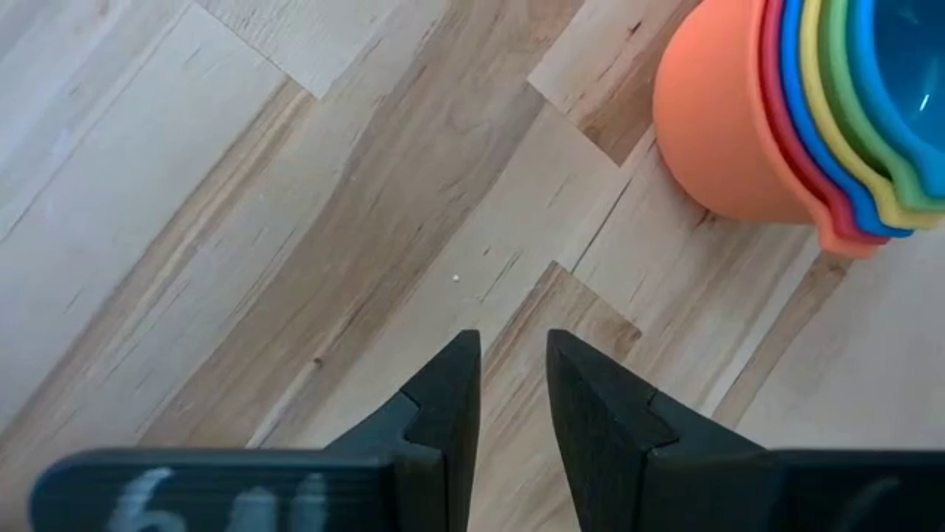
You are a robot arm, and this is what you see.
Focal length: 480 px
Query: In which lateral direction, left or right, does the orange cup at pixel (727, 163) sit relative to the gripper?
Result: right
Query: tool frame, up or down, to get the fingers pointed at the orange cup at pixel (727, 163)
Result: up
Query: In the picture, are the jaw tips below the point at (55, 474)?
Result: no
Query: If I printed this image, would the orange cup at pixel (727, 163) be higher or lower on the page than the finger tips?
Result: higher
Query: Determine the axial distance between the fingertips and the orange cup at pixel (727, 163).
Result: 4.1 centimeters
